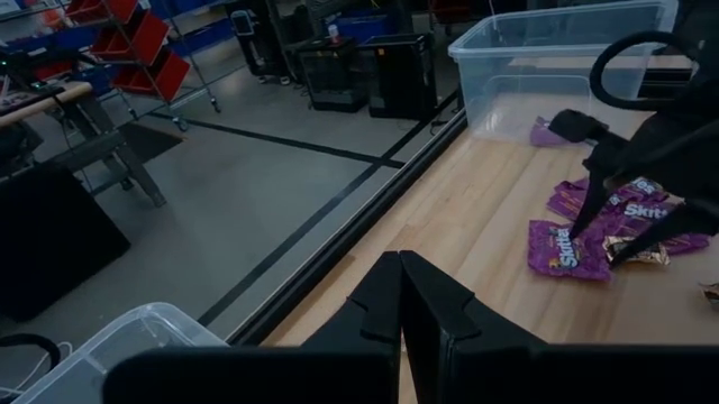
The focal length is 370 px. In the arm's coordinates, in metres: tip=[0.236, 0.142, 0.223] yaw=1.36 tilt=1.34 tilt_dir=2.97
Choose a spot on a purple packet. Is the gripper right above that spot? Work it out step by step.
Purple packet: pixel (560, 257)
Where the gripper would land: below the picture
Gap right in the picture ≈ 0.154 m
Gap up in the picture ≈ 0.194 m
Picture right, in the arm's axes = (cos(yaw), sin(yaw)) = (cos(1.36), sin(1.36)) = (0.209, 0.978)
Picture up, in the arm's axes = (-sin(yaw), cos(yaw)) = (-0.978, 0.209)
Move = gap right × picture right + gap up × picture up = 0.154 × (0.209, 0.978) + 0.194 × (-0.978, 0.209) = (-0.158, 0.191) m
New position = tip + move = (0.236, 0.142) + (-0.158, 0.191) = (0.078, 0.333) m
Distance to move = √((-0.158)² + 0.191²) = 0.248 m
Lined up (within 0.02 m)? 0.248 ≥ 0.02, so no
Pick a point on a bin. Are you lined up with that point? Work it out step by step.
Bin: pixel (528, 52)
Where the gripper would land: below the picture
Gap right in the picture ≈ 0.192 m
Gap up in the picture ≈ 0.399 m
Picture right, in the arm's axes = (cos(yaw), sin(yaw)) = (cos(1.36), sin(1.36)) = (0.209, 0.978)
Picture up, in the arm's axes = (-sin(yaw), cos(yaw)) = (-0.978, 0.209)
Move = gap right × picture right + gap up × picture up = 0.192 × (0.209, 0.978) + 0.399 × (-0.978, 0.209) = (-0.350, 0.271) m
New position = tip + move = (0.236, 0.142) + (-0.350, 0.271) = (-0.114, 0.413) m
Distance to move = √((-0.350)² + 0.271²) = 0.443 m
Lined up (within 0.02 m)? 0.443 ≥ 0.02, so no
